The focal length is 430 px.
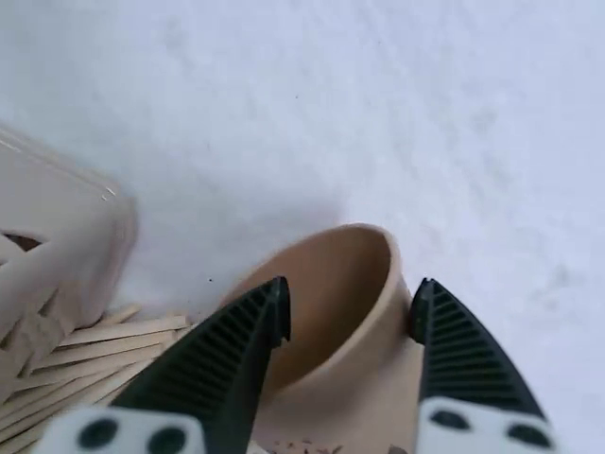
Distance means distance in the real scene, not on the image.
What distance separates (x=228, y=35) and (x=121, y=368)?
0.456ft

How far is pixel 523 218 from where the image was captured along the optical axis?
0.504ft

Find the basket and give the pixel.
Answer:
(57, 236)

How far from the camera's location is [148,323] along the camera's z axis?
17.7cm

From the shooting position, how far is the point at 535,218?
0.153 m

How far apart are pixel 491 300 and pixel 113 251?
148 millimetres

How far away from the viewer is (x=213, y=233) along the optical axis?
0.164 metres

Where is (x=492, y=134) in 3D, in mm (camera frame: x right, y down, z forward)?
(61, -31, 146)

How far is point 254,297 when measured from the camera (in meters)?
0.123

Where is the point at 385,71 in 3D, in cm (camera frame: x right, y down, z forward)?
(2.4, -5.2, 14.2)

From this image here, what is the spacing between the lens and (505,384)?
0.086m

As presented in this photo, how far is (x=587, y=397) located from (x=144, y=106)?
0.687 feet

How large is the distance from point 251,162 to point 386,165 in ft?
0.158

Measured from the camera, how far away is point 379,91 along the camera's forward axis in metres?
0.144

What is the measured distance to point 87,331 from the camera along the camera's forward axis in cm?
17.5
